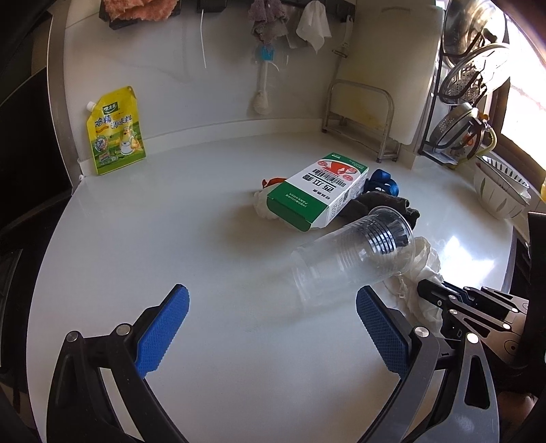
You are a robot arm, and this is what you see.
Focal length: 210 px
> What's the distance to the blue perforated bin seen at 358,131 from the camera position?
Not in the image.
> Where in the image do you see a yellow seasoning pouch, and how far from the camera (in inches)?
116,131, 12.5 in
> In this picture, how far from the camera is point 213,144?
About 17.4 in.
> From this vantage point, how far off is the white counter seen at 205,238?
About 8.7 in.
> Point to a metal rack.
362,116
